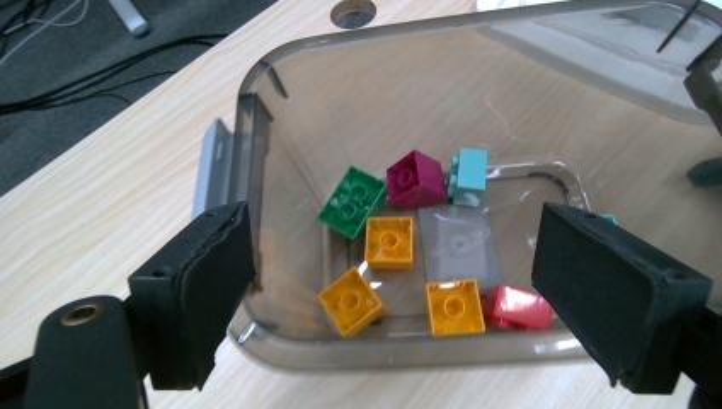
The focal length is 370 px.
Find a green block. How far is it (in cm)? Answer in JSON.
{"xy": [355, 201], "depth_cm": 27.2}
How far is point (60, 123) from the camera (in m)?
1.223
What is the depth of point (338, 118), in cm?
24.2
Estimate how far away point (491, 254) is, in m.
0.264
